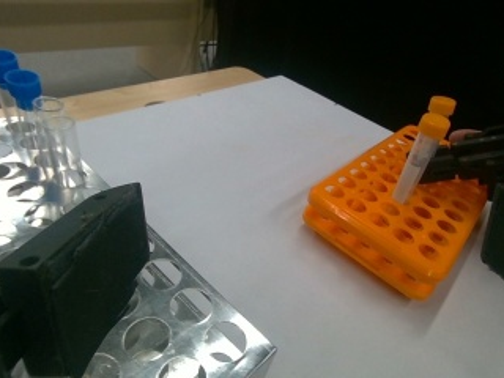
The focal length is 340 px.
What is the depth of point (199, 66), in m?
1.849
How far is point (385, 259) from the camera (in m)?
0.279
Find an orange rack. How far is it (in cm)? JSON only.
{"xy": [405, 240], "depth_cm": 27.6}
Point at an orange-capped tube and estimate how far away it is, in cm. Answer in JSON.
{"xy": [435, 123], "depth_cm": 25.2}
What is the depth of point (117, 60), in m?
2.232
